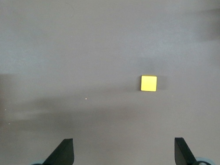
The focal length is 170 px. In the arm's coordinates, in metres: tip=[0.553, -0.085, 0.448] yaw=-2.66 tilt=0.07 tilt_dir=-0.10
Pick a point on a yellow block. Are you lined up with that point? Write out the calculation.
Yellow block: pixel (149, 83)
Going straight down, the gripper lands at: (138, 85)
Error right in the picture ≈ 0.036 m
Error up in the picture ≈ 0.013 m
Picture right, in the arm's axes = (cos(yaw), sin(yaw)) = (cos(-2.66), sin(-2.66)) = (-0.886, -0.463)
Picture up, in the arm's axes = (-sin(yaw), cos(yaw)) = (0.463, -0.886)
Move = error right · picture right + error up · picture up = 0.036 · (-0.886, -0.463) + 0.013 · (0.463, -0.886) = (-0.026, -0.028) m
Target = tip + move = (0.553, -0.085) + (-0.026, -0.028) = (0.527, -0.113) m
Length of the move = √((-0.026)² + (-0.028)²) = 0.038 m
Lined up (within 0.02 m)? 0.038 ≥ 0.02, so no
